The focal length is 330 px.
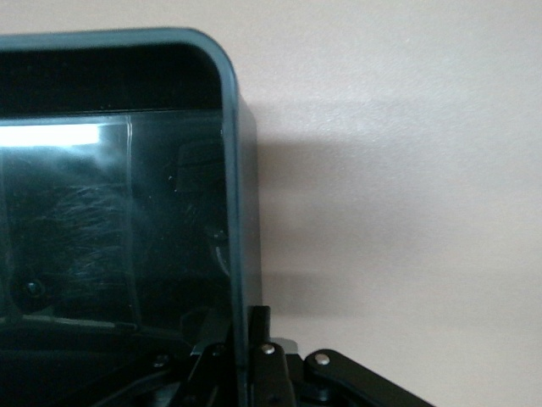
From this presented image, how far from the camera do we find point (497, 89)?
0.595ft

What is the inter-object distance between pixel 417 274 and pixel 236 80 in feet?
0.56

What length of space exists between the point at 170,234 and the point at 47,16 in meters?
0.15

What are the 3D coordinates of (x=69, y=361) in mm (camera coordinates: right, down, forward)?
(-143, 110, 229)

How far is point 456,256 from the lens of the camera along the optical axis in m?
0.20

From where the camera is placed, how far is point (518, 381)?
0.693 feet

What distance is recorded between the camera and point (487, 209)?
0.635 ft

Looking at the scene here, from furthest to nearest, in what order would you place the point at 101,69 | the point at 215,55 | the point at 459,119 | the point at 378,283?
the point at 378,283 → the point at 459,119 → the point at 101,69 → the point at 215,55

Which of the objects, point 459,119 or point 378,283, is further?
point 378,283

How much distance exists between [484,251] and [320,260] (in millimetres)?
100

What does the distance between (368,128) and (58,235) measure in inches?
8.31

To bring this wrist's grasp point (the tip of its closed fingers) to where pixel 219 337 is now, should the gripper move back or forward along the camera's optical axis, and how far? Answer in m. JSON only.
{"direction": "forward", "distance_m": 0.055}

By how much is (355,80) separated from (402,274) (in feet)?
0.40

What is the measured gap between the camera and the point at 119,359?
0.743 ft

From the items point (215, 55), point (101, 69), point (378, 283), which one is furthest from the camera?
point (378, 283)

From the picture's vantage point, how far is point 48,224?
0.710 feet

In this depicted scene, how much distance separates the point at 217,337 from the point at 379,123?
171 millimetres

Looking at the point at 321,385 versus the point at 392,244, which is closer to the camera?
the point at 321,385

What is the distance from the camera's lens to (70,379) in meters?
0.23

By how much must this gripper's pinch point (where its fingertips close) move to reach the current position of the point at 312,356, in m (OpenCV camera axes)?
(0.024, -0.008, -0.052)

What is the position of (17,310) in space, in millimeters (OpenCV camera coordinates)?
(-179, 74, 228)

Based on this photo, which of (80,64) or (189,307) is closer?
(80,64)

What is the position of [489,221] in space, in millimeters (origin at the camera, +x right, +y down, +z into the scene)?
(130, 10, 195)

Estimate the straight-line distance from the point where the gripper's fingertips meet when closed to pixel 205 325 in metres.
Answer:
0.07

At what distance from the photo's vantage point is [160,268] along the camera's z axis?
21.7 cm

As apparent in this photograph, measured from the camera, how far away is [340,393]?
9.7 cm

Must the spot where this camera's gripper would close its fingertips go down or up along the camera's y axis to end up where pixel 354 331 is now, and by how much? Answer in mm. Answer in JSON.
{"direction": "down", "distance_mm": 23}
